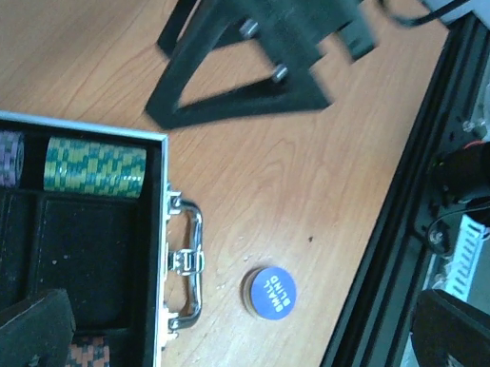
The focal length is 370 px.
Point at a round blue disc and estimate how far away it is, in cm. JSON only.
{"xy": [273, 286], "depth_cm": 33.8}
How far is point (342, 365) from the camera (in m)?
0.367
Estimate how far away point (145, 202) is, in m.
0.291
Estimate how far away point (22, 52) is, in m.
0.307
